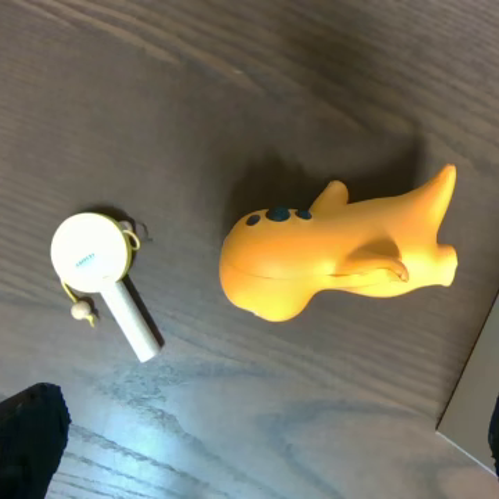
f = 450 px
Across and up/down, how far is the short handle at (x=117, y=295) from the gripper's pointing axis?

left 9.8 cm, down 7.9 cm

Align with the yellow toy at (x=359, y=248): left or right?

right

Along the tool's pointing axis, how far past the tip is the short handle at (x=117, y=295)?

17.2 cm

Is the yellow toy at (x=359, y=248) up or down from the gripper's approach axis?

down

